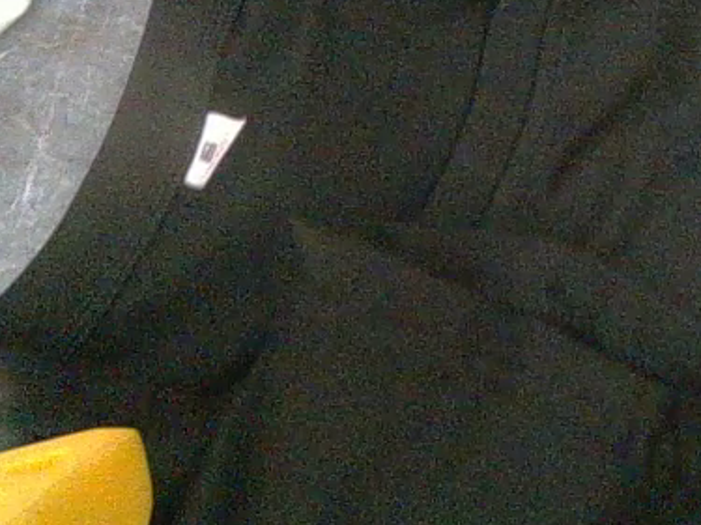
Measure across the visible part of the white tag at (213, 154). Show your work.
Real span ≈ 1.9 cm
Edges: (202, 187), (227, 117)
Span in pixels = √((227 − 202)² + (187 − 117)²) = 74 px
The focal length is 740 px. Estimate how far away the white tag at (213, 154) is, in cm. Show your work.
Distance from the camera = focal length × real span / span in pixels = 740 × 1.9 / 74 = 19.0 cm
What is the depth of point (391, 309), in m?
0.19
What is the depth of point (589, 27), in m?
0.20
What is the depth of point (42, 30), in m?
0.19
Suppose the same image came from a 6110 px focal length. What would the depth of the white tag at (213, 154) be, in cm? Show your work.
Distance from the camera = focal length × real span / span in pixels = 6110 × 1.9 / 74 = 156.9 cm
